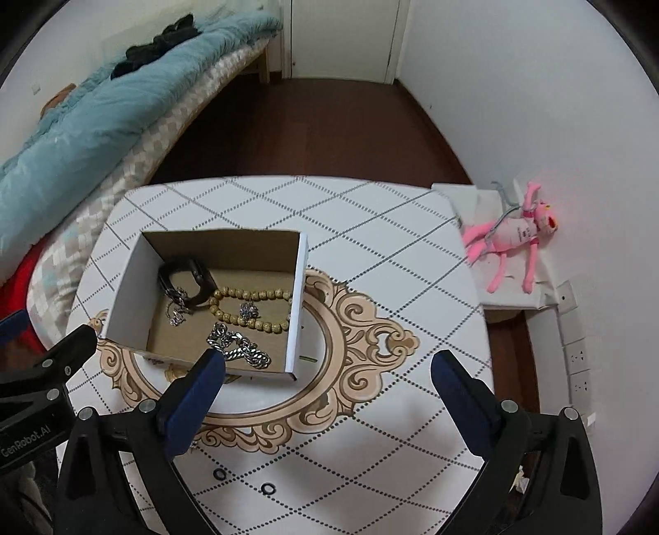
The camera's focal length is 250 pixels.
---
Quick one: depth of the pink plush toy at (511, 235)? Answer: 57.6 cm
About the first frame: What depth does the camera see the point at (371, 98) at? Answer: 144.3 cm
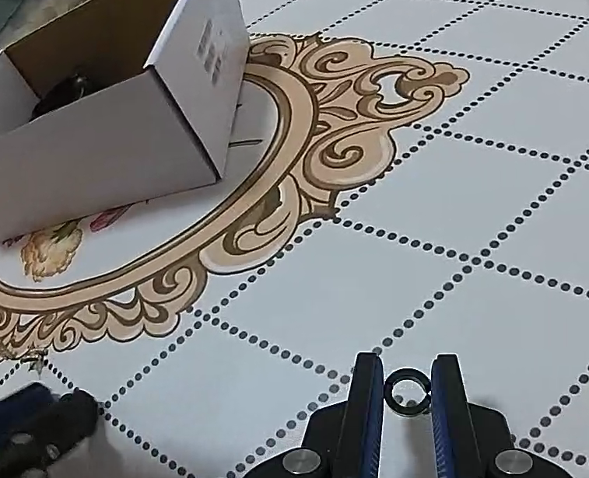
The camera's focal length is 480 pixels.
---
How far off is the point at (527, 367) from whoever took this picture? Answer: 13.7 cm
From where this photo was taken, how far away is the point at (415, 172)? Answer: 19.3 cm
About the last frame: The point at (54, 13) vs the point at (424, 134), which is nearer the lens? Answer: the point at (424, 134)
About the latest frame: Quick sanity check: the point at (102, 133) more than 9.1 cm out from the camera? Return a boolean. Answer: true
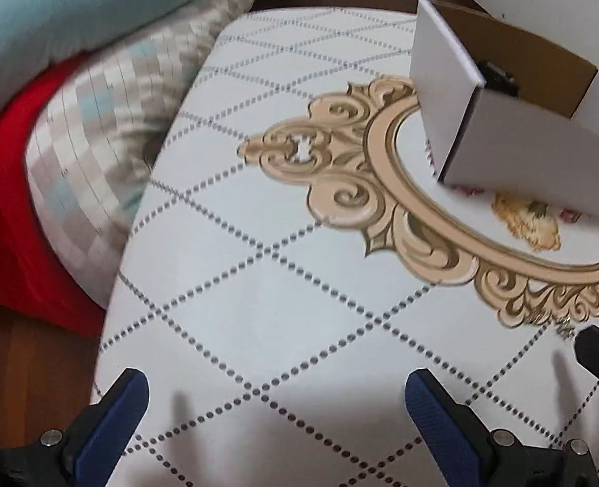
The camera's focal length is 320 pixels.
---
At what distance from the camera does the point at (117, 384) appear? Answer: 8.6 cm
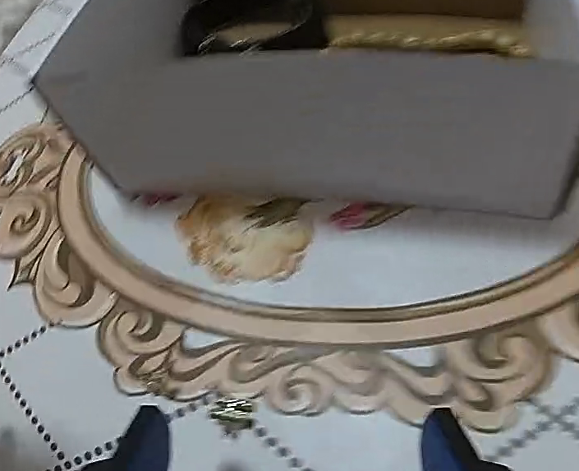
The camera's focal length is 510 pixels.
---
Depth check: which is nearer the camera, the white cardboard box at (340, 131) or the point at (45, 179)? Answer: the white cardboard box at (340, 131)
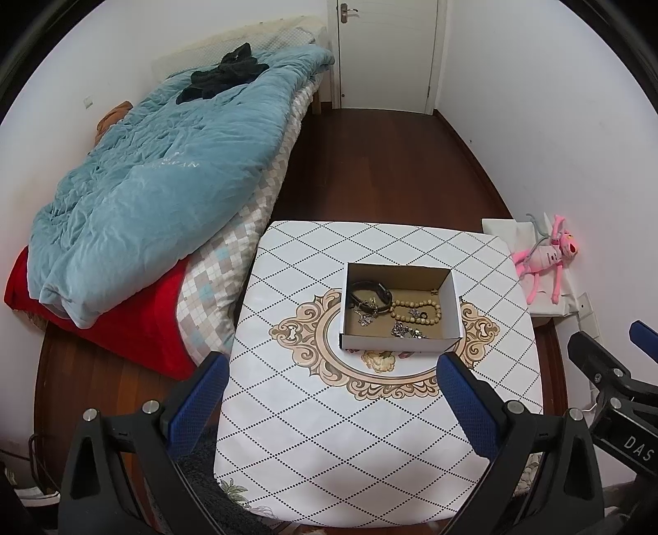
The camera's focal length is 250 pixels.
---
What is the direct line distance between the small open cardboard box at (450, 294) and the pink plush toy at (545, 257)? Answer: 67.0 cm
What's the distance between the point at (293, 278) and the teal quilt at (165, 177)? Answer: 33.5 cm
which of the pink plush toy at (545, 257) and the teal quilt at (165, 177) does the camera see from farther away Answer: the pink plush toy
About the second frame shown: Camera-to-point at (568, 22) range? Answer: 21.6 cm
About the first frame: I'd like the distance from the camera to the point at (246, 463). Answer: 18.3 cm
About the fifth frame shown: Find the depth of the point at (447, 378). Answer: 9.7 cm
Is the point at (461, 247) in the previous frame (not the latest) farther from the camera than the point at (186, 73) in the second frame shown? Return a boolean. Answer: false
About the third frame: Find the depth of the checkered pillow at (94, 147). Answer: 19.6 cm
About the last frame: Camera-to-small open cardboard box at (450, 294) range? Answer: 37.2 cm
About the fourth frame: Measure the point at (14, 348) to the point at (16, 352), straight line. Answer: 0.2 cm
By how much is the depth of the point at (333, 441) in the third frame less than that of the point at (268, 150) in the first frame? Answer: 95.0 cm
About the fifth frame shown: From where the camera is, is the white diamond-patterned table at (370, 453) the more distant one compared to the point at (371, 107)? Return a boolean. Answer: false
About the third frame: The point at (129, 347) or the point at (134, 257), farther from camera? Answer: the point at (134, 257)
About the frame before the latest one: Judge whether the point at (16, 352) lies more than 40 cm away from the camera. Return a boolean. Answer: false
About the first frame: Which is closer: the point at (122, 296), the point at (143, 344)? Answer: the point at (122, 296)
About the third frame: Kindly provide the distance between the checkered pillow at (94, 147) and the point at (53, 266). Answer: 11.2 cm
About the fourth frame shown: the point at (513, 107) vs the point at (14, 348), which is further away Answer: the point at (14, 348)
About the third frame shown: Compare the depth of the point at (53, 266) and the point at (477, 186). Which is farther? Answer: the point at (53, 266)
